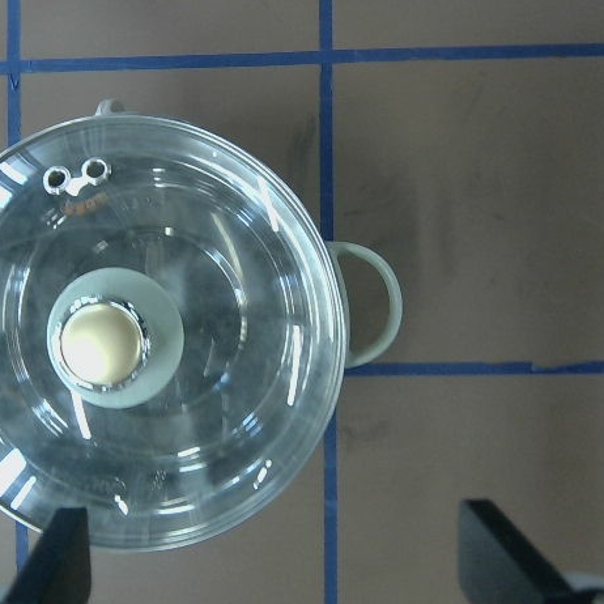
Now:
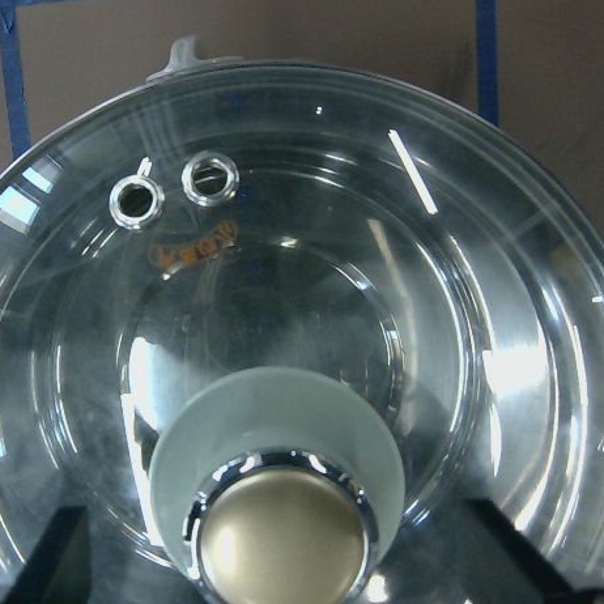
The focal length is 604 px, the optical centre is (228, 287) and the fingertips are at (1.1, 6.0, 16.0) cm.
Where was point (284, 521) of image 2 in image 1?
[105, 327]
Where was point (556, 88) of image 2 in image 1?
[371, 150]
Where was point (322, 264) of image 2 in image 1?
[188, 243]
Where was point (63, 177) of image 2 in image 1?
[24, 168]
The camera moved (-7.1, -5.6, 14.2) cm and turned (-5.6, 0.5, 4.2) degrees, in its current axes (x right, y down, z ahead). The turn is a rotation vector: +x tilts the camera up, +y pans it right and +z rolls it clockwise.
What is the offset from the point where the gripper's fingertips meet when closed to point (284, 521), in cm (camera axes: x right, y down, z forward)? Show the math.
In image 1: (105, 327)
Lens distortion: small
Corrected for the turn = (105, 327) rotated by (5.6, -0.5, -4.2) degrees = (101, 277)
Parallax in y = 277 - 521 = -244 px
Pixels from centre = 277 - 287 = -10 px
Depth = (focal length × move down - pixels from centre × move ahead) / parallax = (604 × (-5.6) - (-10) × 14.2) / (-244) = (-3382.4 - (-142)) / (-244) = -3240.4 / (-244) = 13.3 cm
Right of the camera = (x - centre x) × depth / focal length = (284 - 228) × 13.3 / 604 = 1.2 cm
Down from the camera = (y - centre y) × depth / focal length = (521 - 287) × 13.3 / 604 = 5.2 cm
From the fingertips = (right, down, depth) - fingertips = (1.2, 5.2, 13.3) - (1.1, 6.0, 16.0) = (0.1, -0.8, -2.7) cm
Is that point where the fingertips would close? maybe
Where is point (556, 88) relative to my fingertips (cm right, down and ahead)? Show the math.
In image 1: (371, 150)
Lens distortion: small
Corrected for the turn = (371, 150) rotated by (5.6, -0.5, -4.2) degrees = (357, 76)
Parallax in x = 357 - 556 = -199 px
Pixels from centre = 357 - 228 = 129 px
Depth = (focal length × move right - pixels from centre × move ahead) / parallax = (604 × (-7.1) - 129 × 14.2) / (-199) = (-4288.4 - 1831.8) / (-199) = -6120.2 / (-199) = 30.8 cm
Right of the camera = (x - centre x) × depth / focal length = (556 - 228) × 30.8 / 604 = 16.7 cm
Down from the camera = (y - centre y) × depth / focal length = (88 - 287) × 30.8 / 604 = -10.1 cm
From the fingertips = (right, down, depth) - fingertips = (16.7, -10.1, 30.8) - (1.1, 6.0, 16.0) = (15.6, -16.1, 14.8) cm
Is that point where the fingertips would close? no
